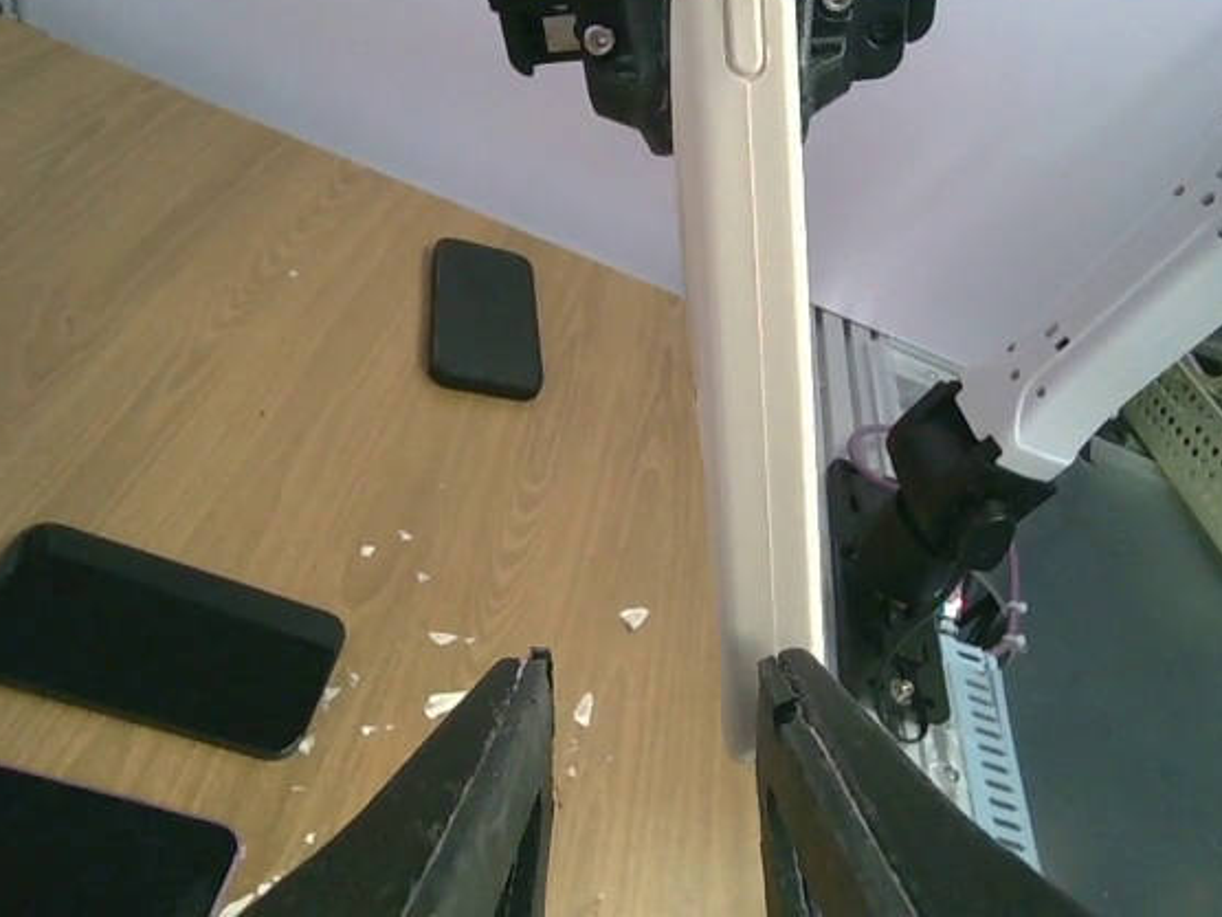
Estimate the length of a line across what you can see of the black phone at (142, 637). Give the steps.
Real size ≈ 7.1 cm
Opposite edges: (119, 714), (168, 558)
Size in the image = sqrt((168 - 119)^2 + (714 - 558)^2) = 164 px
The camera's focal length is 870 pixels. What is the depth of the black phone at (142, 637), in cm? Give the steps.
Distance = focal length * real size / size in the image = 870 * 7.1 / 164 = 37.7 cm
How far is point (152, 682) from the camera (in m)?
0.355
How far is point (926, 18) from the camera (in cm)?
19.3
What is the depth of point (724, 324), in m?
0.089
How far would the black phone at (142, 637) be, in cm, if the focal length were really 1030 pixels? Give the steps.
Distance = focal length * real size / size in the image = 1030 * 7.1 / 164 = 44.6 cm
